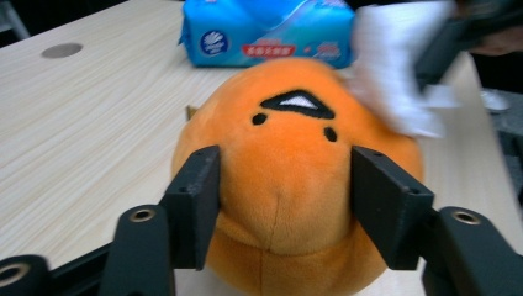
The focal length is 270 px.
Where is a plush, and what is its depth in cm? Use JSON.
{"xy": [284, 120], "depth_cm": 9.2}
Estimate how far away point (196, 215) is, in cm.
6.8
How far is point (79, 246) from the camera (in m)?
0.166
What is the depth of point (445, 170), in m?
0.211
